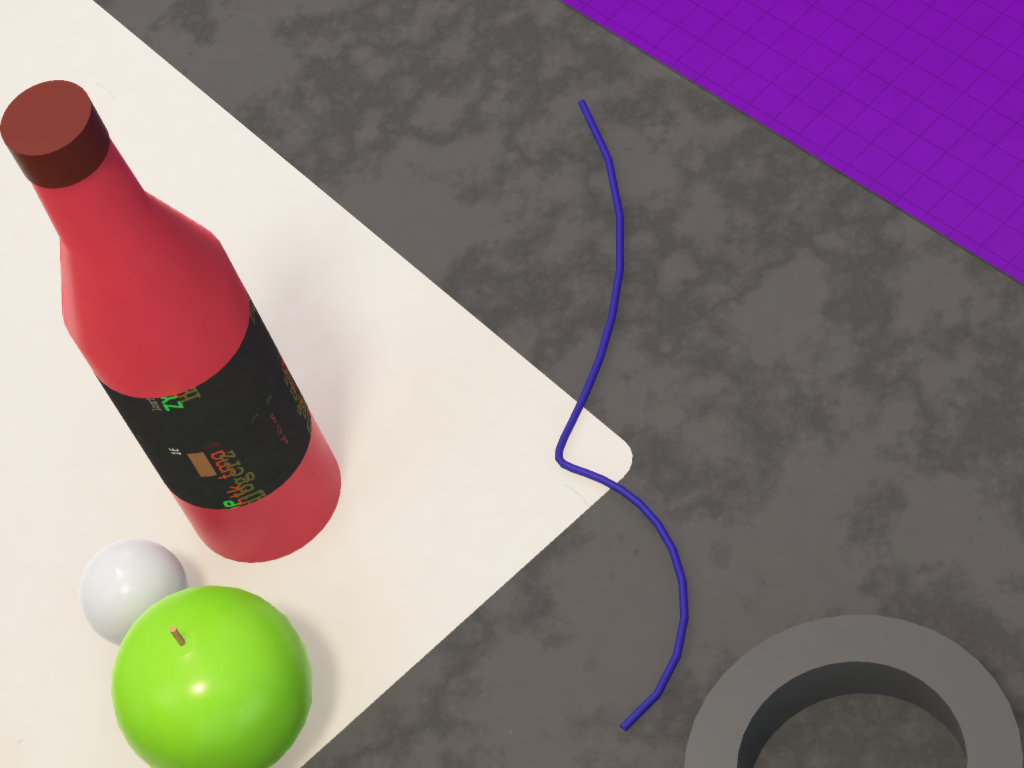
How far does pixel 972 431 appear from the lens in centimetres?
96.4

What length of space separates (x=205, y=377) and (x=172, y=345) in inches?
0.91

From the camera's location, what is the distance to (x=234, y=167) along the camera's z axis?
1114 millimetres

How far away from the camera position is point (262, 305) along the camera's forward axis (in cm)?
107.0

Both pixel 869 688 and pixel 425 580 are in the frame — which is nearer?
pixel 869 688

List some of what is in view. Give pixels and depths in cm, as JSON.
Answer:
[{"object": "ball", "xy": [127, 585], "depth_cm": 96.3}]

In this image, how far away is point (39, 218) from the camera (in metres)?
1.12

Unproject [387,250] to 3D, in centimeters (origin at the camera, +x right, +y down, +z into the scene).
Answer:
(-5.0, -5.4, 107.1)

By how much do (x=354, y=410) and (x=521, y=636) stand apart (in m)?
0.12

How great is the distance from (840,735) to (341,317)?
275mm

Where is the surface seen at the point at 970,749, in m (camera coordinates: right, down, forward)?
(0.150, 0.119, 0.871)

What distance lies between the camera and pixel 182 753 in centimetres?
91.0

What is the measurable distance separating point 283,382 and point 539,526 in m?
0.11

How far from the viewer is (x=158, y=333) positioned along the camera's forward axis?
0.89 meters

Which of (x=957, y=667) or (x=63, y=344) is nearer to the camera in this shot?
(x=957, y=667)

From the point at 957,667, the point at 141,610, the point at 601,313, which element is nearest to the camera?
the point at 957,667

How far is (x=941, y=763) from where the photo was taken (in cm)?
89.6

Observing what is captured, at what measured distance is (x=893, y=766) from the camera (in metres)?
0.90
